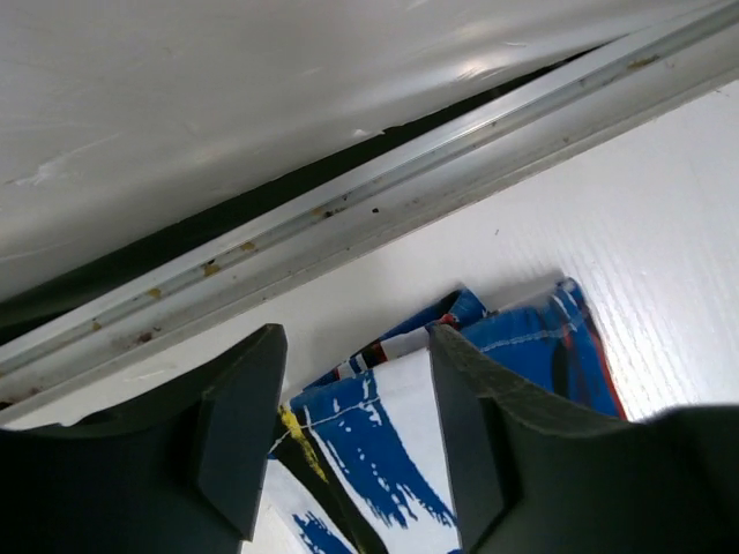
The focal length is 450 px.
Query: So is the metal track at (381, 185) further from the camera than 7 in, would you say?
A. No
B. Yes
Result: B
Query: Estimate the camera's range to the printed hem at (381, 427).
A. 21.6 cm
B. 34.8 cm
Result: A
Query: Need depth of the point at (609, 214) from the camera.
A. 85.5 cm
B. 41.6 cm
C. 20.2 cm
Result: C
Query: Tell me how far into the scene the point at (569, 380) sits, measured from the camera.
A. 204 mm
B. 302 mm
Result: A
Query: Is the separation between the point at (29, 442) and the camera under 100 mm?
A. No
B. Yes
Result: B
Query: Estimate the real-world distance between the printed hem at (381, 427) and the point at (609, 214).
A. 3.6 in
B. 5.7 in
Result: B
